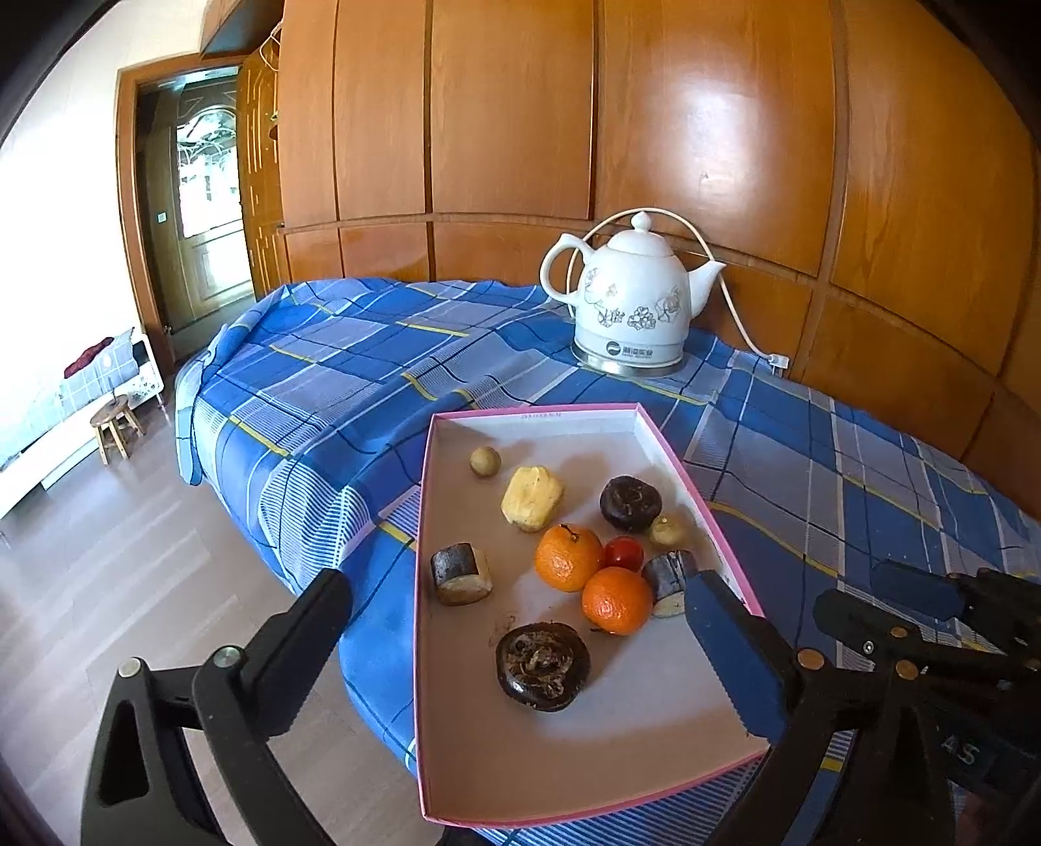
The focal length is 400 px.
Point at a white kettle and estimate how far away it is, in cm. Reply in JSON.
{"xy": [634, 304], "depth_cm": 41.6}
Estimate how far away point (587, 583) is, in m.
0.208
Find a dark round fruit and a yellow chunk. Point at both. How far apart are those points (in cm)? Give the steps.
Dark round fruit: at (630, 504), depth: about 25.9 cm
Yellow chunk: at (533, 498), depth: about 26.4 cm
Difference across the image: about 6.5 cm
Depth difference = 26.4 - 25.9 = 0.5 cm
Total distance = sqrt(difference across the image^2 + depth difference^2) = sqrt(6.5^2 + 0.5^2) = 6.5 cm
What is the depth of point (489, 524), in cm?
27.5
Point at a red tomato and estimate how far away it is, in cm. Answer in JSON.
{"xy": [623, 550], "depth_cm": 23.1}
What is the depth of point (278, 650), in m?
0.066
